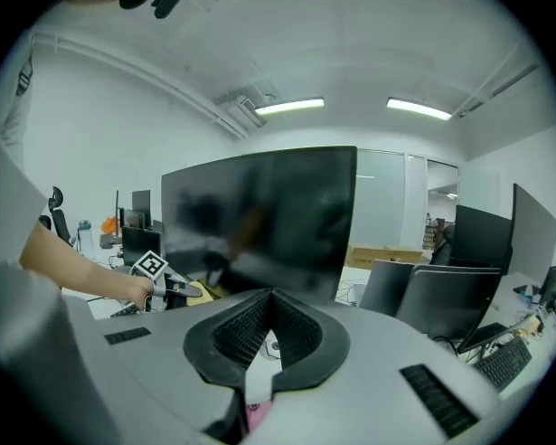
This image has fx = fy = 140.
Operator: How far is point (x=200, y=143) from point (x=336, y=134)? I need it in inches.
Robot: approximately 104.7 inches
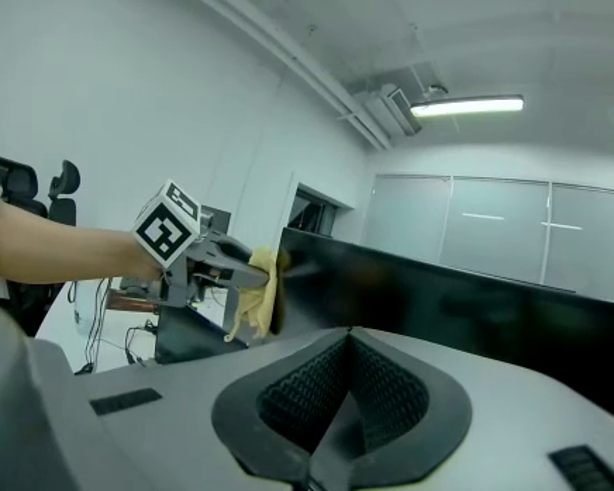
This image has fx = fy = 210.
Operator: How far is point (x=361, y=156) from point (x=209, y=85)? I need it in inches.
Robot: approximately 90.3 inches
